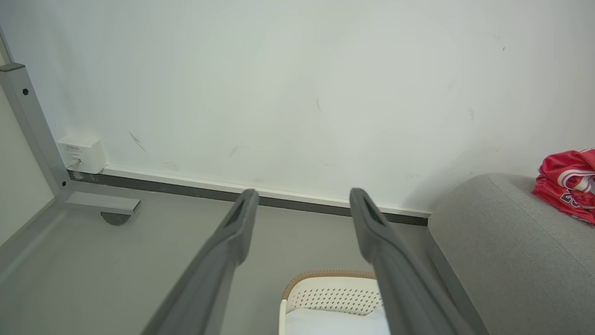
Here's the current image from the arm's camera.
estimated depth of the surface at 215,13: 46.4 centimetres.
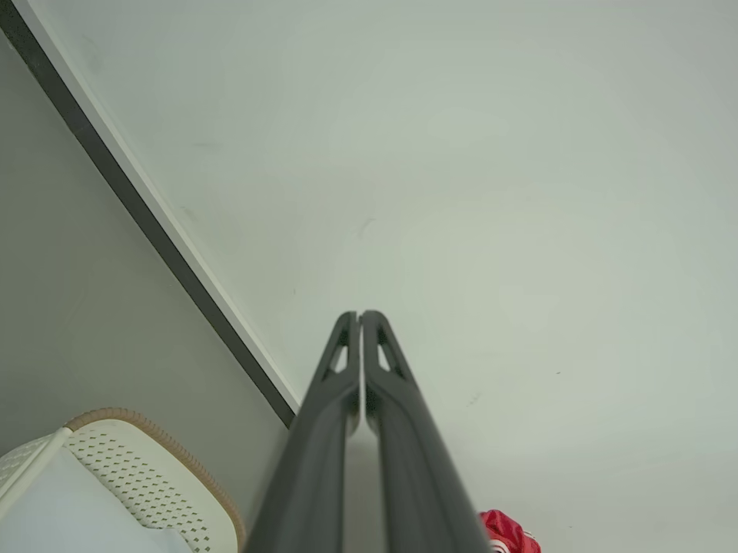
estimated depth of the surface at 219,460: 63.9 centimetres.
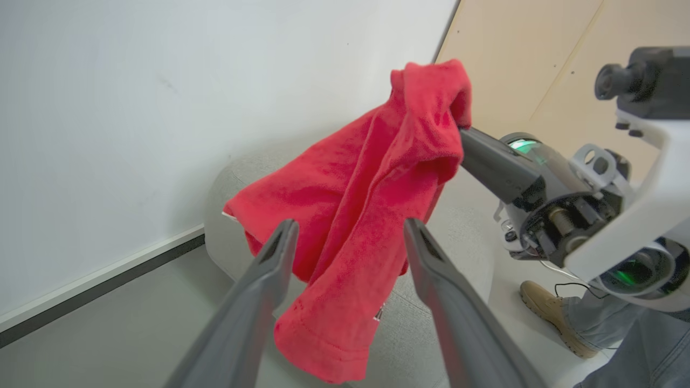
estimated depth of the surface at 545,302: 85.2 centimetres.
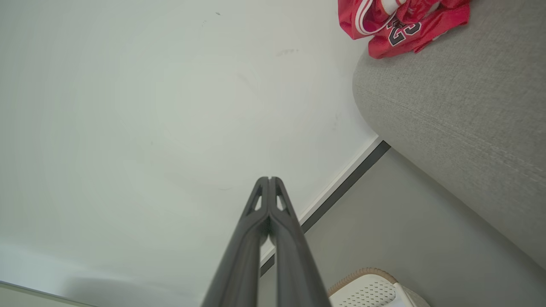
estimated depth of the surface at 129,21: 41.8 centimetres.
